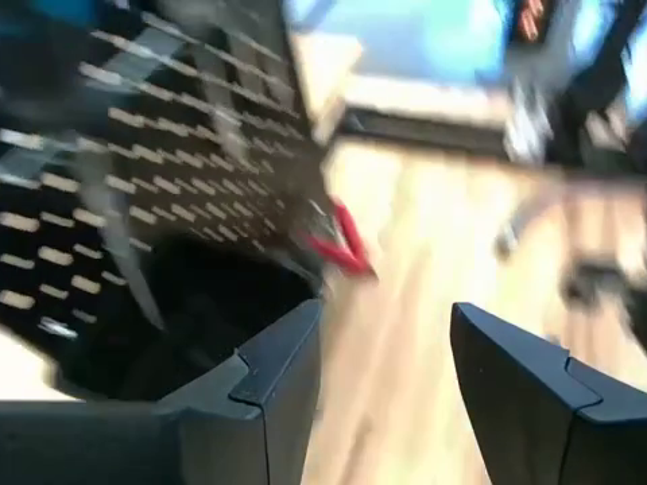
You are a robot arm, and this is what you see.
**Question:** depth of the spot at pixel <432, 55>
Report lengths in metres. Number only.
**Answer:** 2.554

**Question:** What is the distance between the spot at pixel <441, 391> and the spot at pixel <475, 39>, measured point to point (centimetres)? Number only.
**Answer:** 269.5

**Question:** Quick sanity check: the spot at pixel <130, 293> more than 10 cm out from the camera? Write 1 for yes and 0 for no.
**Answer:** 1

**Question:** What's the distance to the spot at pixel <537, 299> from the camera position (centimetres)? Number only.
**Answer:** 53.5

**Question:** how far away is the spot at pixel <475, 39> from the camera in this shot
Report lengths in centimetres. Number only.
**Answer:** 263.1

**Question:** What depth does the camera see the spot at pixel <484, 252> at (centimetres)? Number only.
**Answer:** 59.0

